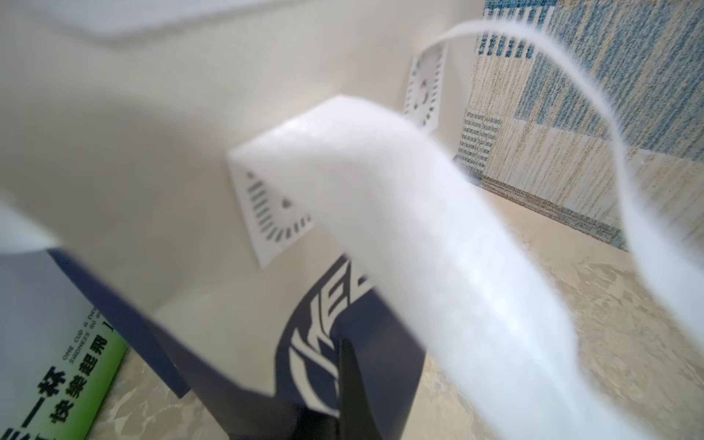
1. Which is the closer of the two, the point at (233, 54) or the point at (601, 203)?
The point at (233, 54)
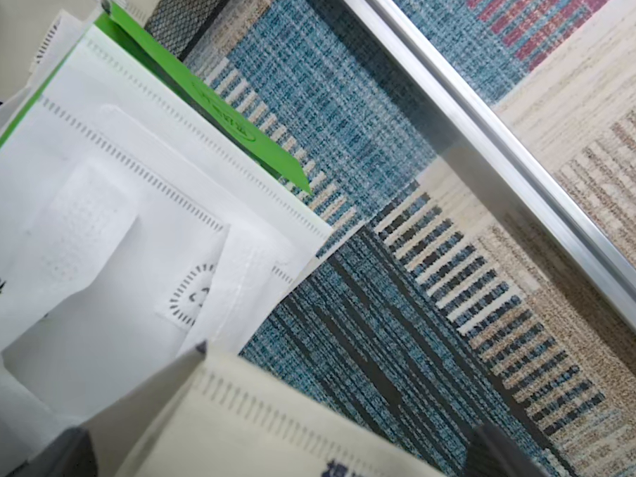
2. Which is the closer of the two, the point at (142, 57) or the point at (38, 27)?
The point at (142, 57)
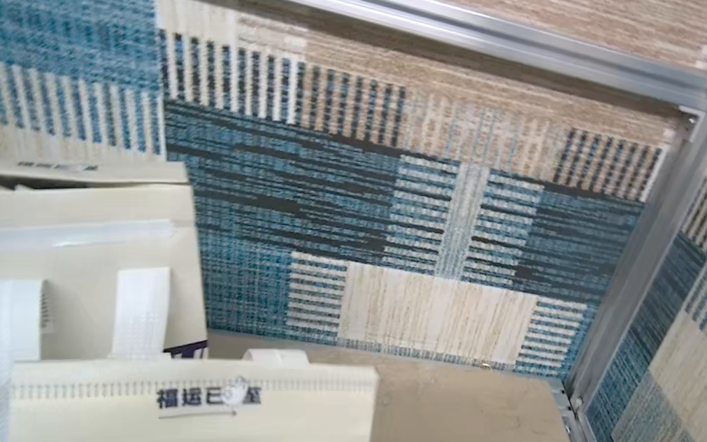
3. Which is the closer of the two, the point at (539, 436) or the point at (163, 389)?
The point at (163, 389)
